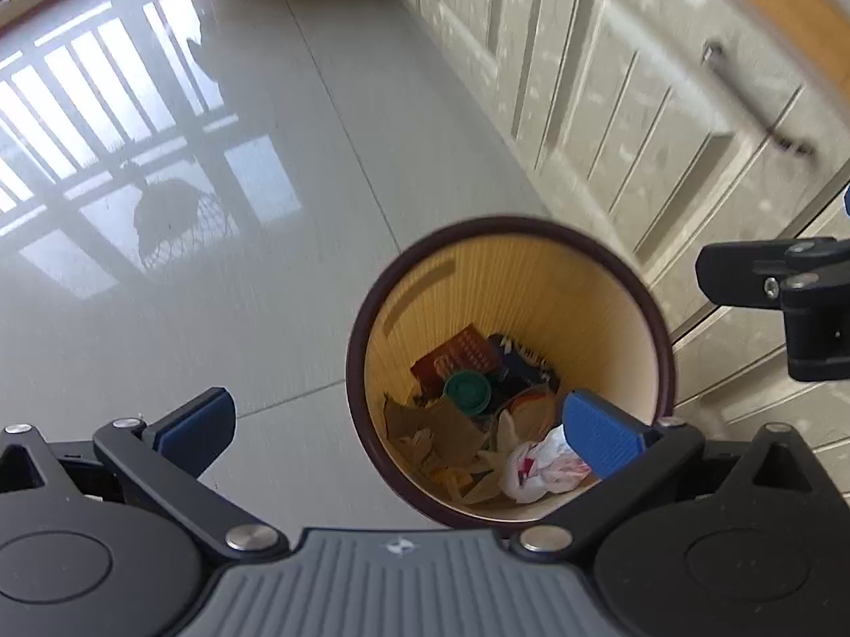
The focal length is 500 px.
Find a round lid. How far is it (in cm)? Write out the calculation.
Pixel: (467, 390)
Opposite edges: (451, 374), (487, 406)
Apparent size = sqrt((487 - 451)^2 + (406 - 374)^2) = 48 px
Physical size ≈ 5.2 cm
Depth = focal length * physical size / apparent size = 500 * 5.2 / 48 = 54.2 cm
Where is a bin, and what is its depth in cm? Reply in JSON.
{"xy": [511, 370], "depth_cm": 53.3}
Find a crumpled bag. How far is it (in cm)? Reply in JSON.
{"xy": [539, 465], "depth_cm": 39.0}
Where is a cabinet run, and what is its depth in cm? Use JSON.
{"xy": [599, 58], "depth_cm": 40.9}
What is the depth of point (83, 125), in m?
0.87
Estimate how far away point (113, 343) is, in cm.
64.9
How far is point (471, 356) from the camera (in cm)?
52.7
